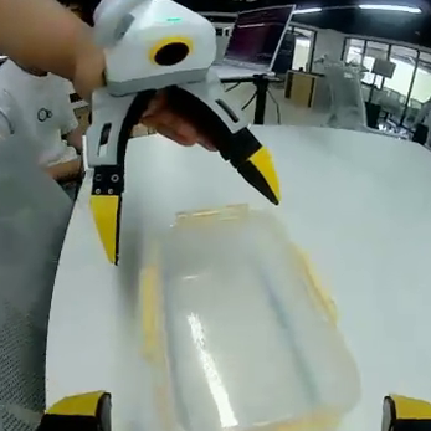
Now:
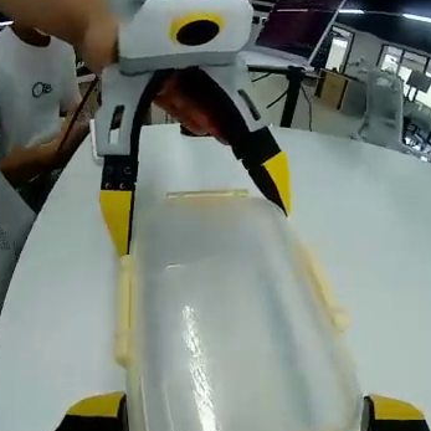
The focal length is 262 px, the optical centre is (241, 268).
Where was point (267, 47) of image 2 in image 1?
[233, 60]
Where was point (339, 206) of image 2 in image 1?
[305, 170]
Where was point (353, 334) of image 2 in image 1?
[324, 238]
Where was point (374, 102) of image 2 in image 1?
[338, 95]
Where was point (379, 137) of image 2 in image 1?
[347, 125]
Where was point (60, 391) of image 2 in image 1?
[119, 293]
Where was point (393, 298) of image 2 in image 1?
[353, 219]
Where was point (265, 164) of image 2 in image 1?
moved
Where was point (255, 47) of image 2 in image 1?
[223, 61]
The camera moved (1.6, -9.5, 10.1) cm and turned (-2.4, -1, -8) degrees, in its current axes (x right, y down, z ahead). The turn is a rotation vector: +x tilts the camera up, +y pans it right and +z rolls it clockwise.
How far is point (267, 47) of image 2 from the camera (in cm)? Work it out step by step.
In image 1: (233, 60)
Lens distortion: too large to triangulate
Depth ≈ 55.7 cm
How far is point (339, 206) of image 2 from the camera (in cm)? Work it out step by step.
In image 1: (305, 170)
Lens distortion: too large to triangulate
Depth ≈ 34.3 cm
